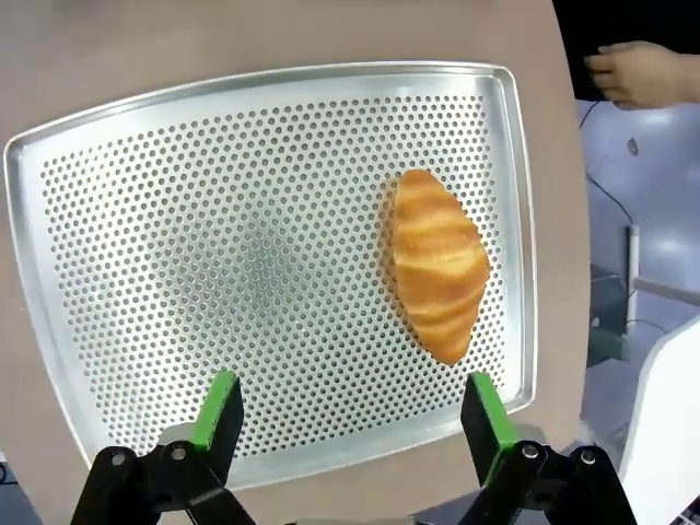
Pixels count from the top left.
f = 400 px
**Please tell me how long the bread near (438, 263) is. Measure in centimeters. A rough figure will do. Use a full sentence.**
The true length of the bread near (438, 263), not its pixel size, is 14 centimeters.

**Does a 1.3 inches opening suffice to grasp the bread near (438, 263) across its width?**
no

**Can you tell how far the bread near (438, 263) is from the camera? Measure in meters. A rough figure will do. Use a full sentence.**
The depth of the bread near (438, 263) is 0.25 meters.

